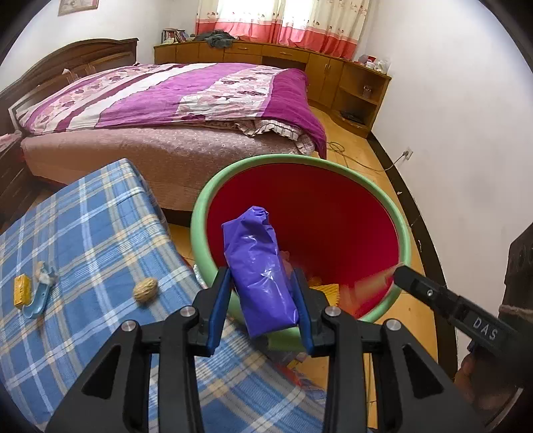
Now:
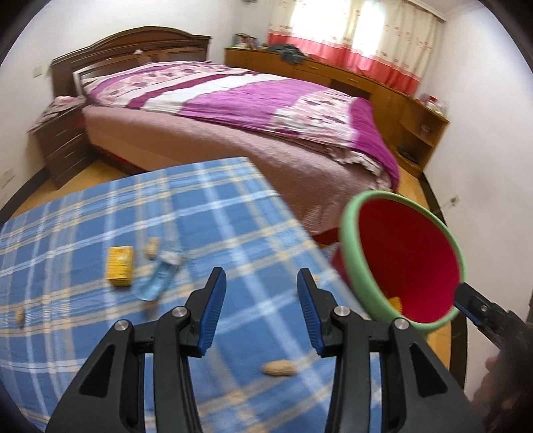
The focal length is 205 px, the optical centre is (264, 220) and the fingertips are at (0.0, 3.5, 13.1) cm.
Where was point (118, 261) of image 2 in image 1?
[18, 289]
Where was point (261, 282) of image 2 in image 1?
[108, 291]
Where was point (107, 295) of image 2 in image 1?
[20, 319]
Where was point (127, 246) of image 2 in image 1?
[22, 275]
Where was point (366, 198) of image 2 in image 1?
[243, 166]
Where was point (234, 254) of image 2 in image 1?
[90, 266]
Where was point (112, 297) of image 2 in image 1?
[22, 320]
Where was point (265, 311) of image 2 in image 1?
[110, 320]
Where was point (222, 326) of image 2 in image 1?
[78, 337]
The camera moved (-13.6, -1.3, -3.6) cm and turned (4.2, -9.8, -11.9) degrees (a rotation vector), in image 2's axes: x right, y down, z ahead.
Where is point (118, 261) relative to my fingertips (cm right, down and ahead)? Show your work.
In image 1: (18, 289)
Lens distortion: too large to triangulate
Depth by eye: about 17.0 cm
Right of the camera: about -15.1 cm
Down from the camera: about 4.3 cm
From the fingertips = (right, down, depth) - fingertips = (-15.1, 4.3, 17.0) - (0.0, 3.5, 13.1) = (-15.1, 0.8, 3.9) cm
Between the fingers? no
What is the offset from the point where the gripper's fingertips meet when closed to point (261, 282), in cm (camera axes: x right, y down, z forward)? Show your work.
In image 1: (108, 291)
Lens distortion: too large to triangulate
Depth by eye: about 20.5 cm
Right of the camera: about -0.3 cm
Down from the camera: about 6.4 cm
From the fingertips = (right, down, depth) - fingertips = (-0.3, 6.4, 20.5) - (0.0, 3.5, 13.1) = (-0.3, 2.9, 7.4) cm
Between the fingers? no
